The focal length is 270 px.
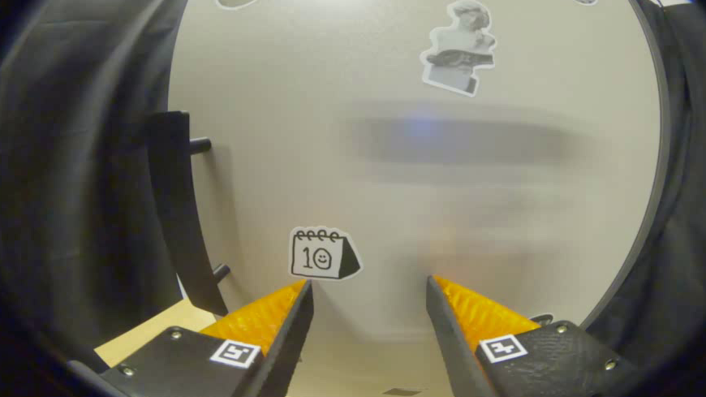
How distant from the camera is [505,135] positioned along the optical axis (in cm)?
10.8

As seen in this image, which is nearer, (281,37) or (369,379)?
(281,37)

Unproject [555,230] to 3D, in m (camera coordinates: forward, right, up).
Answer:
(0.115, 0.111, -0.023)

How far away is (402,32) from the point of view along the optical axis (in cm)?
10.3

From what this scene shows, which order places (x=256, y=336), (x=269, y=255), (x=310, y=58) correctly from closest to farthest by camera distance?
(x=256, y=336), (x=310, y=58), (x=269, y=255)

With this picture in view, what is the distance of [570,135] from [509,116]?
0.130ft

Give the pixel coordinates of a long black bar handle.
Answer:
[179, 210]

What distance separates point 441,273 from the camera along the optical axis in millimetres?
134

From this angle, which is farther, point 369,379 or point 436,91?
point 369,379

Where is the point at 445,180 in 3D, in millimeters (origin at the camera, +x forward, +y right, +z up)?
(120, 43, 9)

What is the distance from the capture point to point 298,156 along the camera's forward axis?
0.426 ft

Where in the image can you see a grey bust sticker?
(459, 47)

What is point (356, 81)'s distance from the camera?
0.114 meters

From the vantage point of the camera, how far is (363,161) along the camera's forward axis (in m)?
0.125

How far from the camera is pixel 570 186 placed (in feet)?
0.351

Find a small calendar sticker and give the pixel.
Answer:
(324,252)

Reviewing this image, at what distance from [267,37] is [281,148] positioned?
0.073 meters

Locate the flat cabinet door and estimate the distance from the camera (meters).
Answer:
(366,145), 0.122 meters

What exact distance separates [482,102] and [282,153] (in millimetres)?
102

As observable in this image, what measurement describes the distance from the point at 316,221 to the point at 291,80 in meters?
0.084

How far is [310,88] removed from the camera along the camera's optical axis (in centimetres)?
11.9
